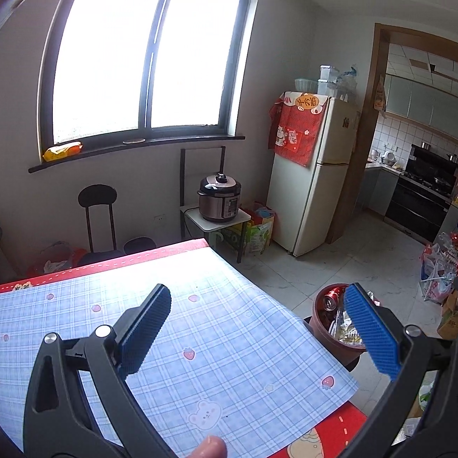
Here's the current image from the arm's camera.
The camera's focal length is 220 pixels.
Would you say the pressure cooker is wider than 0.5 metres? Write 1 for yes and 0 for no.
0

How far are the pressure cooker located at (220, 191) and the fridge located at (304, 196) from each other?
0.69 metres.

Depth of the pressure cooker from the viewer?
1.29 metres.

